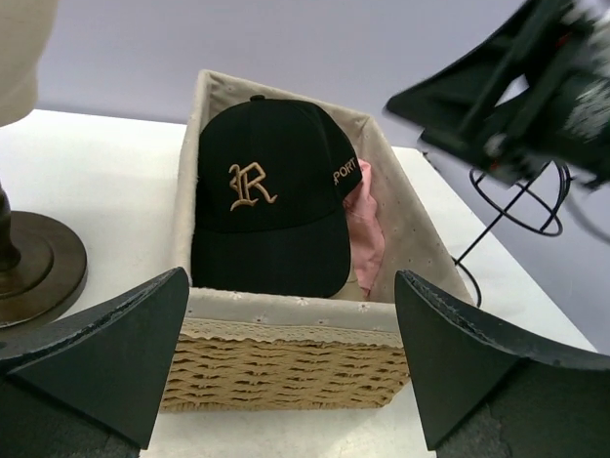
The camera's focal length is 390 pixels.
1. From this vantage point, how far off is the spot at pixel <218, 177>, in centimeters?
36.0 cm
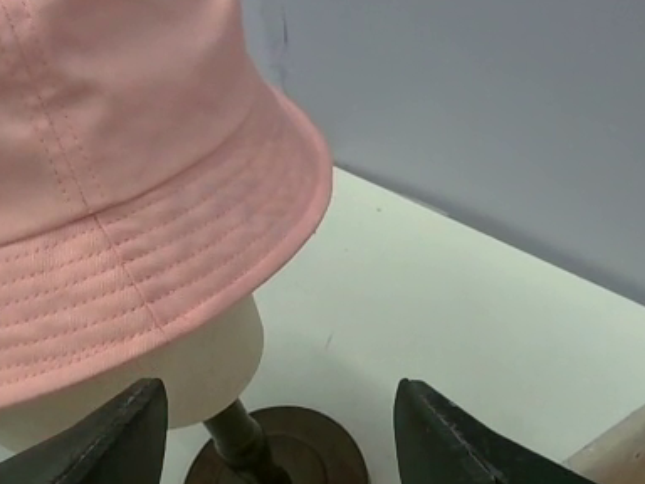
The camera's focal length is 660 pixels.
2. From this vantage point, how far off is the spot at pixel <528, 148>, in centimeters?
56.6 cm
